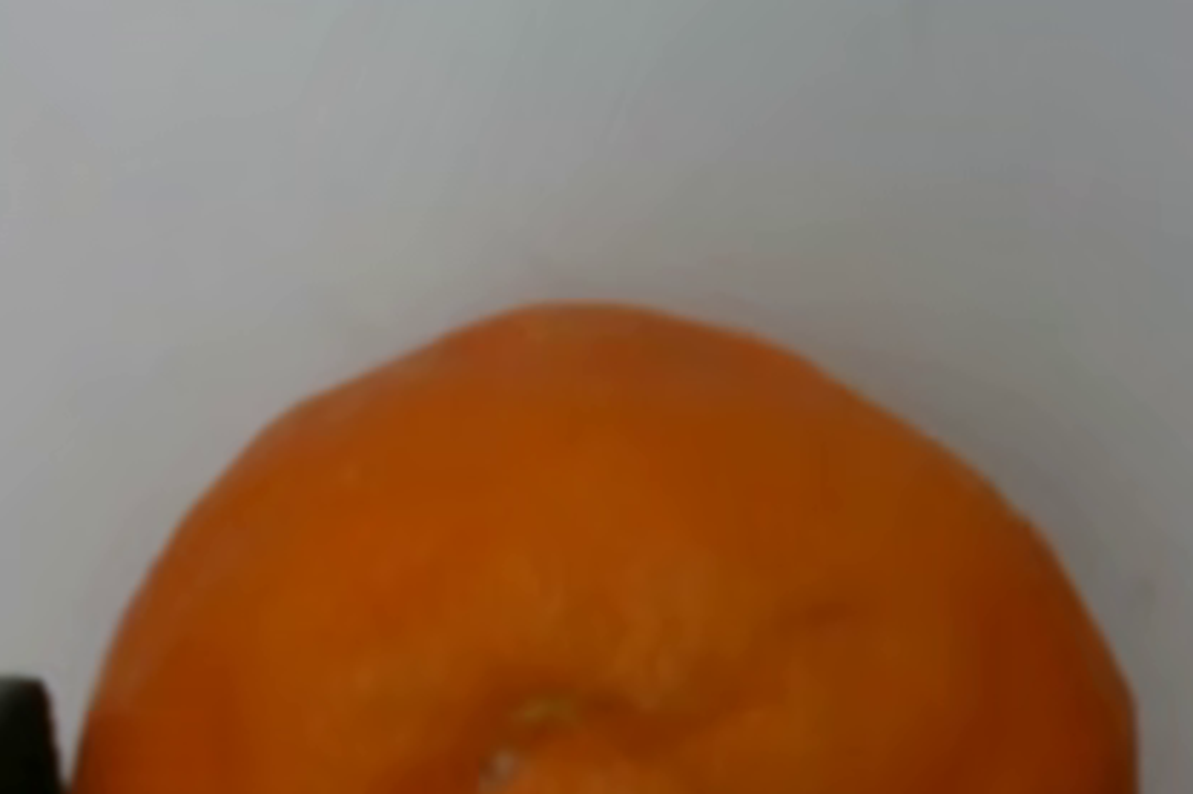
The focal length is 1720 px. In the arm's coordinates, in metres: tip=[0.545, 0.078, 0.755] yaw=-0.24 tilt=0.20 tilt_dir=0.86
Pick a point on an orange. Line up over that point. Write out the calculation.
Orange: at (609, 646)
Going straight down, the gripper lands at: (726, 753)
Gap right in the image ≈ -0.009 m
Gap up in the image ≈ 0.016 m
Image right, in the arm's axes = (cos(yaw), sin(yaw)) = (cos(-0.24), sin(-0.24)) = (0.971, -0.238)
Image up, in the arm's axes = (-sin(yaw), cos(yaw)) = (0.238, 0.971)
Move = gap right * image right + gap up * image up = -0.009 * (0.971, -0.238) + 0.016 * (0.238, 0.971) = (-0.005, 0.018) m
New position = tip + move = (0.545, 0.078) + (-0.005, 0.018) = (0.540, 0.096) m
Length of the move = sqrt((-0.005)^2 + 0.018^2) = 0.019 m
Already lined up (within 0.02 m)? 0.019 < 0.02, so yes
